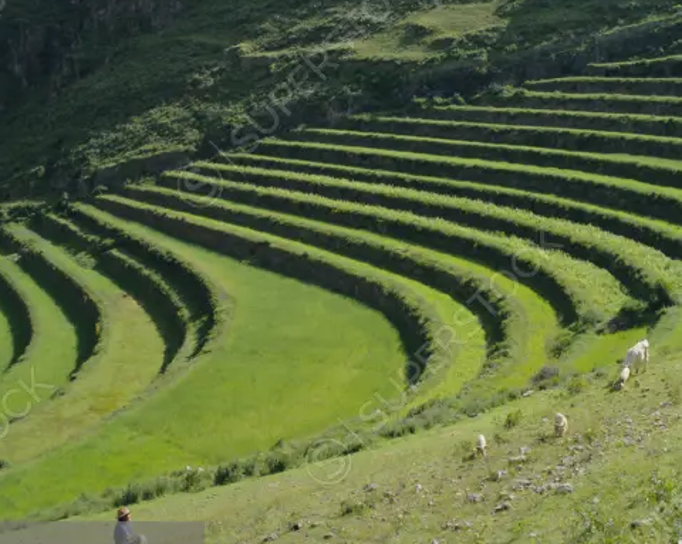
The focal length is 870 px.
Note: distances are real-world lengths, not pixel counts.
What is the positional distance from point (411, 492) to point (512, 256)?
21982 millimetres

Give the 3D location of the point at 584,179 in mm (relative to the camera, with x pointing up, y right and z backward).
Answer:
(4758, 12575, -43710)

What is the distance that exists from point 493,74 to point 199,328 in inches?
1640

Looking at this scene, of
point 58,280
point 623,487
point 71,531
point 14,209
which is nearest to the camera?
point 623,487

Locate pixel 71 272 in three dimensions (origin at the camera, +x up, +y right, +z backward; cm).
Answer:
(12, -1626, -5547)

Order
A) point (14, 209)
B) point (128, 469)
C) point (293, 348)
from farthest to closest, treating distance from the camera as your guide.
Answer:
1. point (14, 209)
2. point (293, 348)
3. point (128, 469)

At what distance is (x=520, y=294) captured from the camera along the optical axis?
34979 mm

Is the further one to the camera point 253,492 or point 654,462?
point 253,492

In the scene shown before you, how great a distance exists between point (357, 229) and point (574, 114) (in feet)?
58.5

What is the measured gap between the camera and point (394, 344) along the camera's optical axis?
35734mm

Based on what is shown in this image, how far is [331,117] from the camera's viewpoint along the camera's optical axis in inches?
2977

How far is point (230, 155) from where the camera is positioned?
71728mm

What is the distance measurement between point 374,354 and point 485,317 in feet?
15.4

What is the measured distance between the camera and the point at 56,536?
68.5 feet

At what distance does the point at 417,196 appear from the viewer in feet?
159

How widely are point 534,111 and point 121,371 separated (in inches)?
1277

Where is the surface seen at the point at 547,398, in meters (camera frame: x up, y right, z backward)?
(-3.31, 5.45, -22.73)

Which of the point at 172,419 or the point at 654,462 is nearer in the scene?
the point at 654,462

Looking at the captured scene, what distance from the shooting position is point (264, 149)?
70.6 m

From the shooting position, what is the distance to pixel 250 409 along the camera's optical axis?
32523 millimetres

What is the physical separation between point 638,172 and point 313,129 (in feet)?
116

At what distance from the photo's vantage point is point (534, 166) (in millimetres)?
48877

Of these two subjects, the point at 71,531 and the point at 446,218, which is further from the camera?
the point at 446,218
